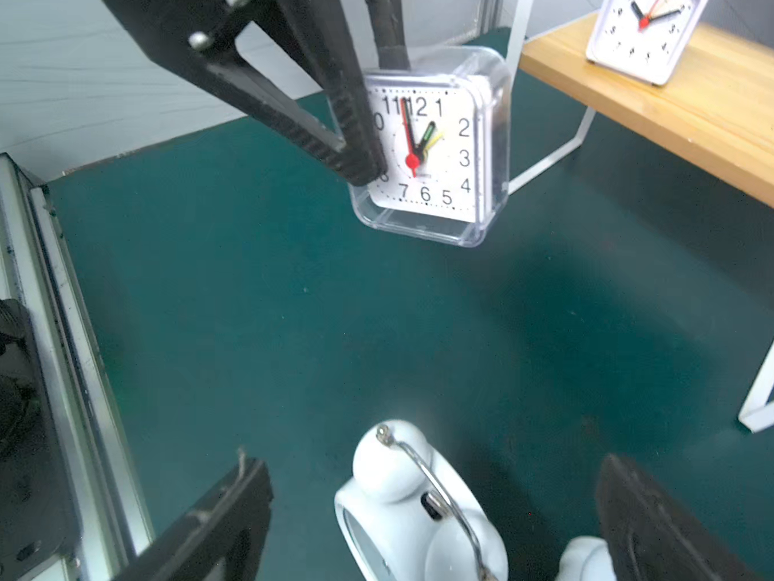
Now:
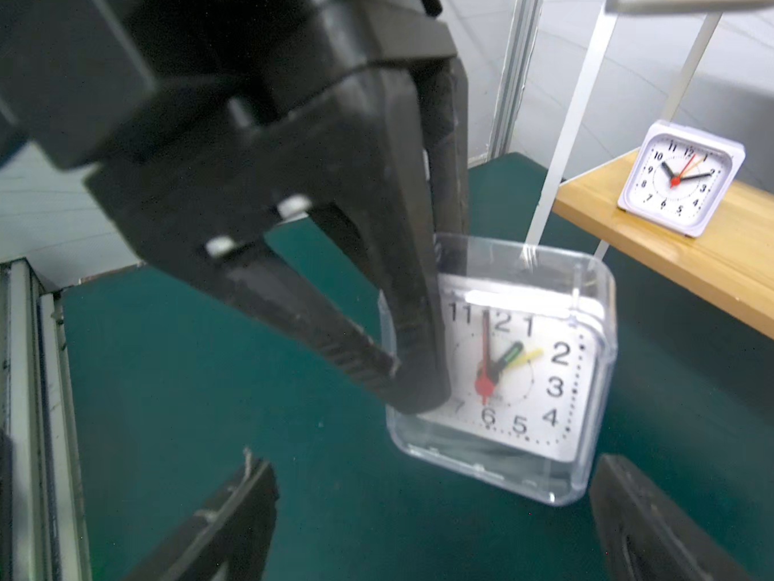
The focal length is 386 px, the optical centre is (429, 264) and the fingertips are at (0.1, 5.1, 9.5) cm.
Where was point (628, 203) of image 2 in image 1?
[596, 53]
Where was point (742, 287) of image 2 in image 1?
[699, 131]
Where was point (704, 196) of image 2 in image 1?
[672, 38]
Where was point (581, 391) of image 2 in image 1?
[482, 157]
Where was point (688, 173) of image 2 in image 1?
[657, 12]
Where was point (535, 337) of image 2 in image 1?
[444, 117]
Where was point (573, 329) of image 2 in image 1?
[470, 104]
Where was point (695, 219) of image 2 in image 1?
[662, 65]
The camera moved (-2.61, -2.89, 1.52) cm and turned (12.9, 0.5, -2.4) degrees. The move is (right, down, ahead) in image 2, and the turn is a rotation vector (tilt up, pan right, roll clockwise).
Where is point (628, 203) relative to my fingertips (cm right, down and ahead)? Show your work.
Same point in image 1: (596, 53)
Lens distortion: small
Corrected for the turn = (596, 53) rotated by (-12.9, -0.5, 2.4) degrees = (584, 162)
Parallax in x = 584 − 628 = -44 px
Pixels from centre = 584 − 429 = 155 px
Depth = (focal length × move right − pixels from centre × move ahead) / parallax = (386 × (-2.61) − 155 × 1.52) / (-44) = (-1007.46 − 235.6) / (-44) = -1243.06 / (-44) = 28.3 cm
Right of the camera ≈ 14.5 cm
Down from the camera ≈ -4.2 cm
From the fingertips = (right, down, depth) − fingertips = (14.5, -4.2, 28.3) − (0.1, 5.1, 9.5) = (14.4, -9.3, 18.8) cm
If I closed now, would that point be between the fingertips? no
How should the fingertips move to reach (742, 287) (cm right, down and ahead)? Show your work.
Same point in image 1: (699, 131)
Lens distortion: small
Corrected for the turn = (699, 131) rotated by (-12.9, -0.5, 2.4) degrees = (685, 234)
Parallax in x = 685 − 742 = -57 px
Pixels from centre = 685 − 429 = 256 px
Depth = (focal length × move right − pixels from centre × move ahead) / parallax = (386 × (-2.61) − 256 × 1.52) / (-57) = (-1007.46 − 389.12) / (-57) = -1396.58 / (-57) = 24.5 cm
Right of the camera = (x − centre x) × depth / focal length = (742 − 429) × 24.5 / 386 = 19.9 cm
Down from the camera = (y − centre y) × depth / focal length = (287 − 264) × 24.5 / 386 = 1.5 cm
From the fingertips = (right, down, depth) − fingertips = (19.9, 1.5, 24.5) − (0.1, 5.1, 9.5) = (19.8, -3.6, 15.0) cm
If I closed now, would that point be between the fingertips? no
